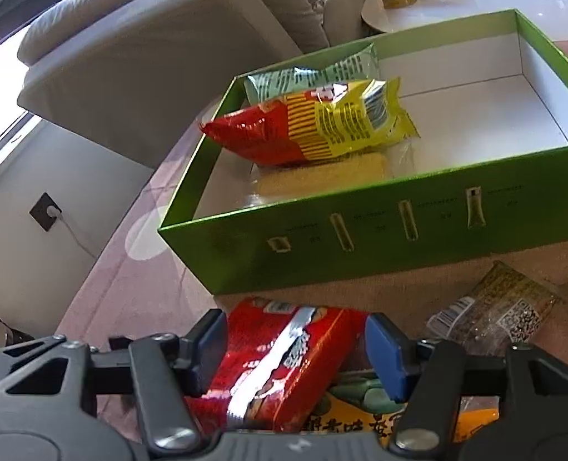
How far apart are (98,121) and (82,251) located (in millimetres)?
546

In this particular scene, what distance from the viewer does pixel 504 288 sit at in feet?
0.582

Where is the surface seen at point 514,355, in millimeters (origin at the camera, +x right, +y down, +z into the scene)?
(51, 28, 78)

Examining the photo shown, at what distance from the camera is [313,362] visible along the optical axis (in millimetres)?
166

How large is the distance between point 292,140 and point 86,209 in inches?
44.13

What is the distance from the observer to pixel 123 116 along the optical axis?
76.5 centimetres

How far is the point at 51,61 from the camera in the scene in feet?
2.067

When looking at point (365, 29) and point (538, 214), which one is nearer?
point (538, 214)

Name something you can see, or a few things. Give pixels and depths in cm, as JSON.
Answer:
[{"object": "beige sofa", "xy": [158, 35], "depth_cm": 53.5}, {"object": "green box", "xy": [403, 234], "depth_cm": 21.6}]

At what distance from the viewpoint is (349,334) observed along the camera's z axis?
0.177m

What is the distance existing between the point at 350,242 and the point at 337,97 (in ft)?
0.317

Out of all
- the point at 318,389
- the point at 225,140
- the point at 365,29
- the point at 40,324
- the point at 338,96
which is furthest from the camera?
the point at 40,324

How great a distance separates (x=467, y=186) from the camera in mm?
186

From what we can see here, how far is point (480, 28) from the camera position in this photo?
0.985 feet

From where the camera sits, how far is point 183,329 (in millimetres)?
279

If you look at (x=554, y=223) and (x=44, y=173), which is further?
(x=44, y=173)

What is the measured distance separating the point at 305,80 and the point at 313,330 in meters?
0.232

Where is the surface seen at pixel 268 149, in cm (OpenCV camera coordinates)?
(-1.1, -5.7, 28.4)
